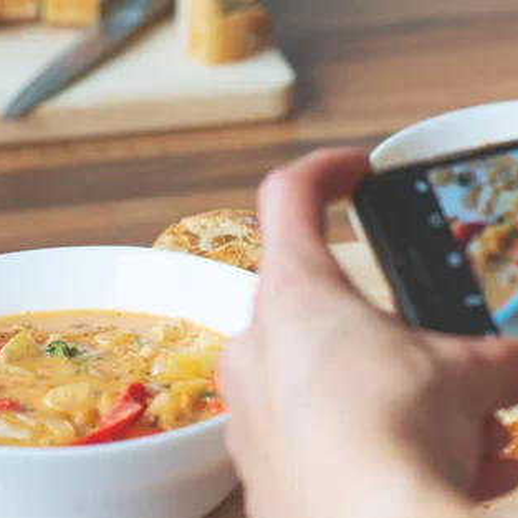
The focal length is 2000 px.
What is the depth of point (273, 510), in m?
0.634
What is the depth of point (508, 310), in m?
0.718
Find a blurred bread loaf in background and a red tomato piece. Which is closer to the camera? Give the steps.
Blurred bread loaf in background: at (217, 237), depth ≈ 96.4 cm
Red tomato piece: at (119, 416), depth ≈ 80.3 cm
Depths: 80.3 < 96.4
Closer to the camera: red tomato piece
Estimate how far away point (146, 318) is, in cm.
89.5
